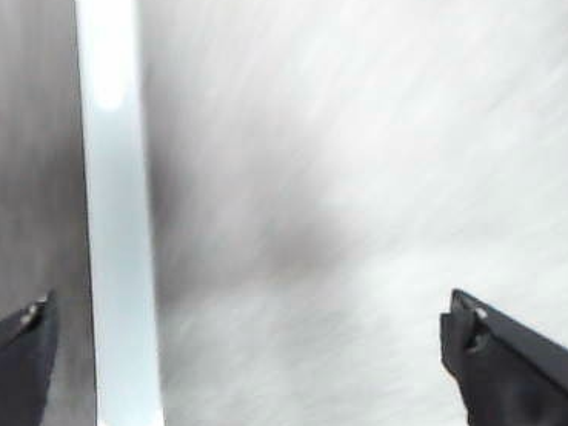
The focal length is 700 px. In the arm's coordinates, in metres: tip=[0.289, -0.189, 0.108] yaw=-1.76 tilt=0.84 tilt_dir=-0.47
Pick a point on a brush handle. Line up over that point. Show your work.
Brush handle: pixel (120, 237)
Going straight down, the gripper lands at: (161, 388)
Offset right in the picture ≈ -0.016 m
Offset up in the picture ≈ 0.048 m
Picture right, in the arm's axes = (cos(yaw), sin(yaw)) = (cos(-1.76), sin(-1.76)) = (-0.188, -0.982)
Picture up, in the arm's axes = (-sin(yaw), cos(yaw)) = (0.982, -0.188)
Move = offset right × picture right + offset up × picture up = -0.016 × (-0.188, -0.982) + 0.048 × (0.982, -0.188) = (0.050, 0.007) m
New position = tip + move = (0.289, -0.189) + (0.050, 0.007) = (0.339, -0.182) m
Length of the move = √(0.050² + 0.007²) = 0.050 m
Lined up to begin with (within 0.02 m)? 0.050 ≥ 0.02, so no
